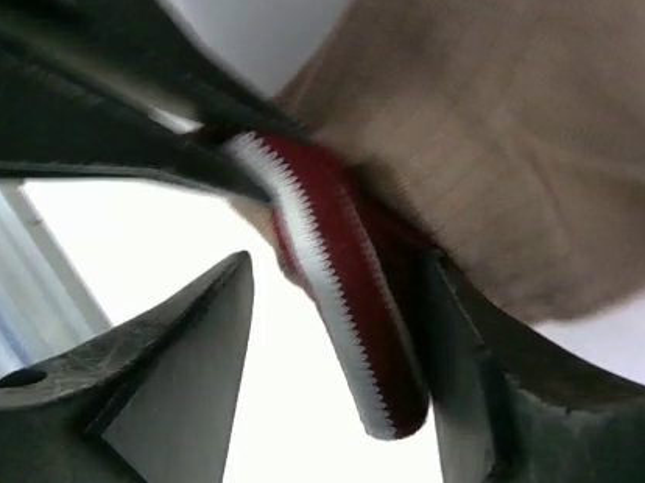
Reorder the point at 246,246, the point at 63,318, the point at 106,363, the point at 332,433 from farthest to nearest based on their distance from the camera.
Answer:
1. the point at 63,318
2. the point at 332,433
3. the point at 246,246
4. the point at 106,363

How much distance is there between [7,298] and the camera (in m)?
0.283

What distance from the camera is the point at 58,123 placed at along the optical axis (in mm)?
82

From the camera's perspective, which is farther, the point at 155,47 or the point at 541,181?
the point at 541,181

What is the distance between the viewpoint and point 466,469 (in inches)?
3.76

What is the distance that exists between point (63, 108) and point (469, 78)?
0.082 metres

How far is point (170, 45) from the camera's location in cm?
9.4

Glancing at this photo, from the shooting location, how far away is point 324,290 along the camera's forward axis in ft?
0.403

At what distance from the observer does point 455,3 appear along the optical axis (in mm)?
121

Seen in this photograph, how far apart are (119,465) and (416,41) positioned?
99 mm

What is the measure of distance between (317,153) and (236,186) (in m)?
0.018

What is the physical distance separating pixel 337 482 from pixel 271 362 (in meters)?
0.052

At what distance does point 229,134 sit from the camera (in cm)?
11.5

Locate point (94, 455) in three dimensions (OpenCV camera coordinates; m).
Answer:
(-0.024, 0.022, 0.068)

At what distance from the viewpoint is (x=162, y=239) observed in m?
0.208

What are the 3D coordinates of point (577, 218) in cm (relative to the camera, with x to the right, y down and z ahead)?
(5.5, -0.5, 13.0)

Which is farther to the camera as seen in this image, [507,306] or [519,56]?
[507,306]

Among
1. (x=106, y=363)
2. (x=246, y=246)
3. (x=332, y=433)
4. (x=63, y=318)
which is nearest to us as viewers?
(x=106, y=363)

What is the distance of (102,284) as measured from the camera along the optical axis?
0.791 ft

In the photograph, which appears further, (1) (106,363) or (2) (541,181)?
(2) (541,181)

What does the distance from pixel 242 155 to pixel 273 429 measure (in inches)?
5.54

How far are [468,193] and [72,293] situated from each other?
180 millimetres

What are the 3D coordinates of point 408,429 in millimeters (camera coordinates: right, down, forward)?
(17, 37, 123)
